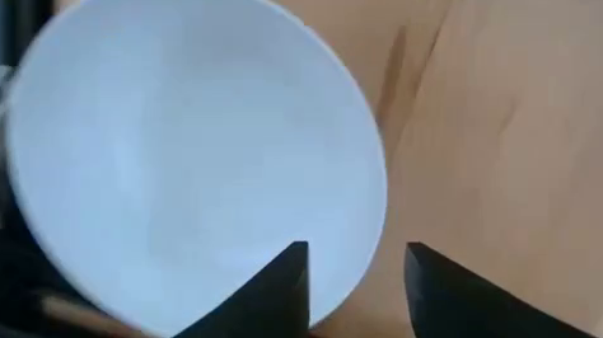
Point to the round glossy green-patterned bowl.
not visible
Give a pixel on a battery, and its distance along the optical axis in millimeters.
not in this picture
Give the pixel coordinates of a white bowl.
(186, 144)
